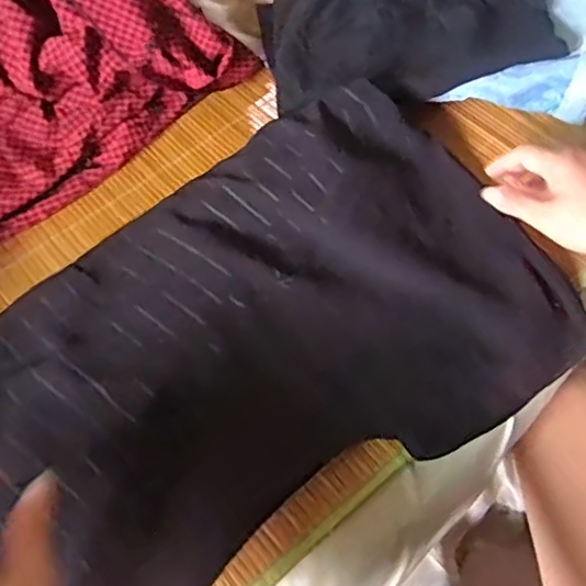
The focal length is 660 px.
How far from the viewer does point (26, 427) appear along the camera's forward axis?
1.602 feet

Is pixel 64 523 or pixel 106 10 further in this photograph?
pixel 106 10

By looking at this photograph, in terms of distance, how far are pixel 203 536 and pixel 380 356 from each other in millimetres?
162

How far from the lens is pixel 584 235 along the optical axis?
16.33 inches

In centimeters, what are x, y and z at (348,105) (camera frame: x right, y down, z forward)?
(4.6, -15.6, 53.0)

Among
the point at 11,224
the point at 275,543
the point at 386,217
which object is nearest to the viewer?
the point at 275,543

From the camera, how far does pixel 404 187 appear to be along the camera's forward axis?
1.726ft

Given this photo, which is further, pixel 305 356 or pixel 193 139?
pixel 193 139

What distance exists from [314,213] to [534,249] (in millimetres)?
174

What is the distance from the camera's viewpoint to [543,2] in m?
0.574

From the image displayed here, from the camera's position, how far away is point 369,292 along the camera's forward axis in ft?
1.630

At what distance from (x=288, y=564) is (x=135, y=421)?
139 mm

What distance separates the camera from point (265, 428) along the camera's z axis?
0.480 m

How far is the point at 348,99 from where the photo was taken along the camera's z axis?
53.1 cm

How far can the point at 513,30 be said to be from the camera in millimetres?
556

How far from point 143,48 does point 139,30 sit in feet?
0.052

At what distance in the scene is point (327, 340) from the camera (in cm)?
48.8

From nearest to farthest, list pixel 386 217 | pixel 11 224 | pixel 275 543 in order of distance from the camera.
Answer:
pixel 275 543
pixel 386 217
pixel 11 224

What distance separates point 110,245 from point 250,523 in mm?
232

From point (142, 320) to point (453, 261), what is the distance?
0.776ft

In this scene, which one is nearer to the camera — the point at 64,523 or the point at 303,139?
the point at 64,523

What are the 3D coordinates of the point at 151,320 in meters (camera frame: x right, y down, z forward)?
(-0.101, 0.018, 0.509)

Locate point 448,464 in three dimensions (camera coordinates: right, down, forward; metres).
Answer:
(0.111, 0.119, 0.476)
